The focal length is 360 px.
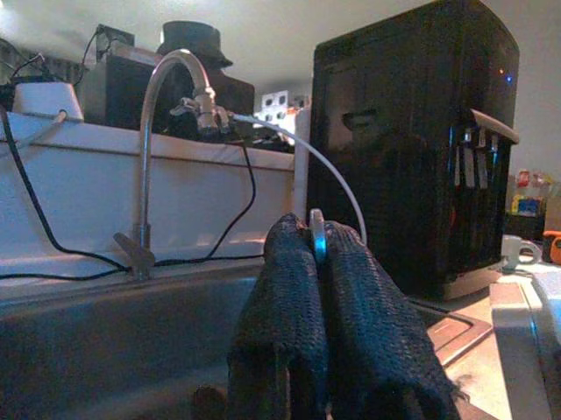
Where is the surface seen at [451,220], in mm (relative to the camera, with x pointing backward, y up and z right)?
(-528, -13, 258)

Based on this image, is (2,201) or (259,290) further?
(2,201)

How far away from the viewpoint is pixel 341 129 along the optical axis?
0.640 meters

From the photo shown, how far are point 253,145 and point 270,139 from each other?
0.053 m

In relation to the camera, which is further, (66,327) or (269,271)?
(66,327)

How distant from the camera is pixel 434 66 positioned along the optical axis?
512mm

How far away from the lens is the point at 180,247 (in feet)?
2.091

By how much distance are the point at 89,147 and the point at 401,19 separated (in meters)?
0.519

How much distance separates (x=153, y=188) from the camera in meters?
0.596

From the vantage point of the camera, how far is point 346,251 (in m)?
0.079

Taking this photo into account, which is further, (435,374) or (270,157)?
(270,157)

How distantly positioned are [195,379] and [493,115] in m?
0.638

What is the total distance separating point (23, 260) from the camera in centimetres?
49.2

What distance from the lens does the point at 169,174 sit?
613mm

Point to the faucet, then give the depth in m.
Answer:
(146,149), 0.545 m

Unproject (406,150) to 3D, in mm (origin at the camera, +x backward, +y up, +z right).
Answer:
(-548, 96, 196)

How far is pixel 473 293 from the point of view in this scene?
22.35 inches

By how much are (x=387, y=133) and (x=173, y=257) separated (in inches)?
16.63
